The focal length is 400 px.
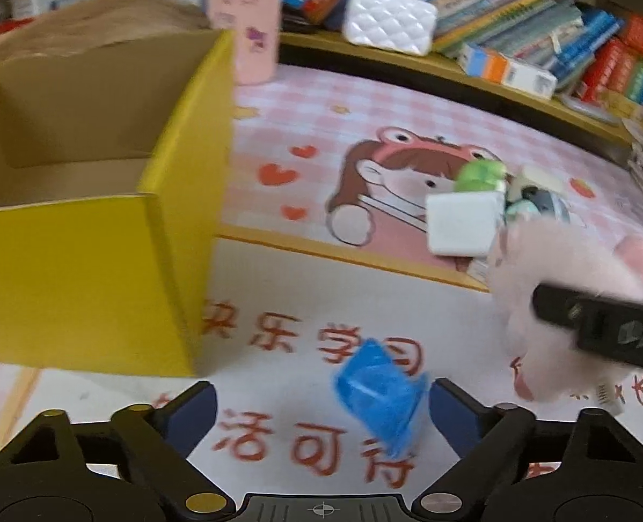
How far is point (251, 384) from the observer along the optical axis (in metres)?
0.20

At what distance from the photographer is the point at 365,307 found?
0.794ft

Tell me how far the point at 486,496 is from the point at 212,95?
0.715 feet

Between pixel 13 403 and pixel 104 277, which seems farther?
pixel 13 403

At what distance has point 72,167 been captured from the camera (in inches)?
12.27

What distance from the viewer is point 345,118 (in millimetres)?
419

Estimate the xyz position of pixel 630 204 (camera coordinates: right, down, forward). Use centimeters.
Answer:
(40.7, -8.3, 41.2)

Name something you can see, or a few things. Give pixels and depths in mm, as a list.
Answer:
- small blue toy (379, 410): 178 mm
- yellow cardboard box (55, 274): 129 mm

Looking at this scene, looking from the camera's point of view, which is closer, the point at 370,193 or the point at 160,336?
the point at 160,336

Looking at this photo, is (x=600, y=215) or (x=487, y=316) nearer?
(x=487, y=316)

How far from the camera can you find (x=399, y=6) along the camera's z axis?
465 mm

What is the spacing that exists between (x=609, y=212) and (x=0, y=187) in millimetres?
648

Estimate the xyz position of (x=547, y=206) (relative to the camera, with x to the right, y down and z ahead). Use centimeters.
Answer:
(15.9, -4.1, 25.0)

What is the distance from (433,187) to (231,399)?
25.3 cm

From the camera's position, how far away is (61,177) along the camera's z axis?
301mm

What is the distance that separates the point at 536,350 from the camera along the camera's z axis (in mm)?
164

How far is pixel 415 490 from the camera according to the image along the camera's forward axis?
16.7cm

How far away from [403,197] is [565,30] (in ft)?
1.51
